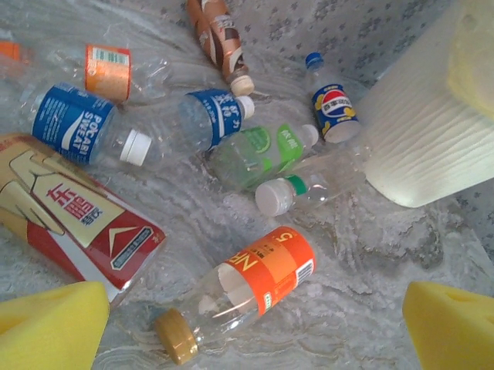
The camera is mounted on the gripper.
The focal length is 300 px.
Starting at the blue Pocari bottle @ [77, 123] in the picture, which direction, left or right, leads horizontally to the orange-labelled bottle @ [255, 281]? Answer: right
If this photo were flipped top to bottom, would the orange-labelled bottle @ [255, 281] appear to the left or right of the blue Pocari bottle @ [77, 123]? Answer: right
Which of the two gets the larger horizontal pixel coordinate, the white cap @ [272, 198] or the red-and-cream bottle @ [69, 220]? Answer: the white cap
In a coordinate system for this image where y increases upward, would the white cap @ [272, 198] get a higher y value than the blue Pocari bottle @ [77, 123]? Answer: no
